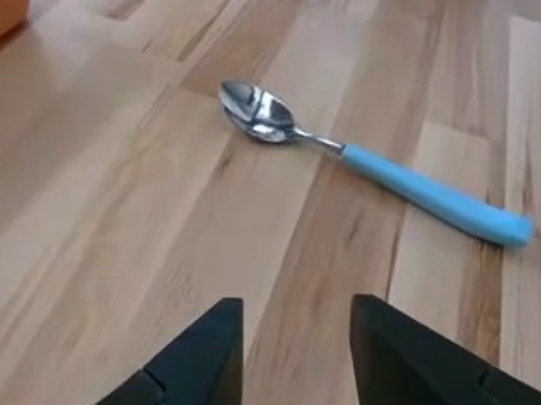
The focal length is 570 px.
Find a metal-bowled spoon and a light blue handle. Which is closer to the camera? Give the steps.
Metal-bowled spoon: at (258, 113), depth ≈ 27.0 cm
Light blue handle: at (486, 221), depth ≈ 23.9 cm
Compare the depths: 23.9 < 27.0
Answer: light blue handle
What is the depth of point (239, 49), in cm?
32.1
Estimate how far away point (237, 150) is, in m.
0.266
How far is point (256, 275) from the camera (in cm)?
22.0
